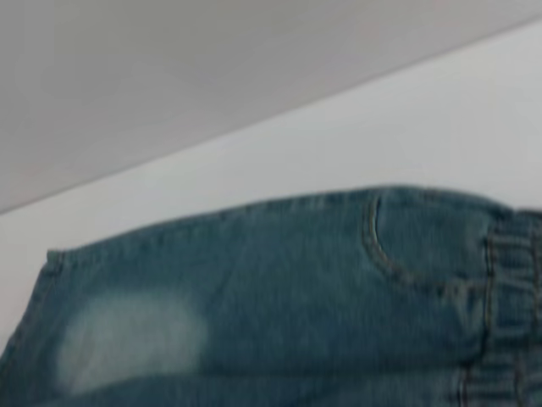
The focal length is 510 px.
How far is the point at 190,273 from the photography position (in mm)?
414

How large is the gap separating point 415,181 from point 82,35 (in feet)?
0.93

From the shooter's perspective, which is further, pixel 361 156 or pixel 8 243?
pixel 8 243

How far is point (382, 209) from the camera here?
1.106ft

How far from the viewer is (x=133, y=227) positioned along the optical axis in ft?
1.66

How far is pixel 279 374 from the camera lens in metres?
0.32

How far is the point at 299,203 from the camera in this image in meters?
0.39

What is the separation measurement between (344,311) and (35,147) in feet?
1.31

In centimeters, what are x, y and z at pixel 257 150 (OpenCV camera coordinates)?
(-1.8, -5.0, 46.7)

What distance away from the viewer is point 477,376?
23.8 centimetres

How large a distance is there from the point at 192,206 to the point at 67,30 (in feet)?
0.58

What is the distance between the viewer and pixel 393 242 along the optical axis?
1.052ft

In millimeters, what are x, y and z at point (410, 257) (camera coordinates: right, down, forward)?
(80, 32, 310)

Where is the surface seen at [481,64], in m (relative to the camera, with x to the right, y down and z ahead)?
(0.150, -0.103, 0.379)

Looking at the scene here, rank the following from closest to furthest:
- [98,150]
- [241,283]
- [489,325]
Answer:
[489,325], [241,283], [98,150]

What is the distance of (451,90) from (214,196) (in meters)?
0.22

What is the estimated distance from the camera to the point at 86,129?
51.8cm

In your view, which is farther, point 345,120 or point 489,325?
point 345,120

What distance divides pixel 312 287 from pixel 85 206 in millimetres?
343

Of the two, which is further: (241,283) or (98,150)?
(98,150)

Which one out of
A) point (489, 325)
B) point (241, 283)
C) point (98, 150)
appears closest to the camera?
point (489, 325)

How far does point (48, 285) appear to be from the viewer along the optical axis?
1.681 feet
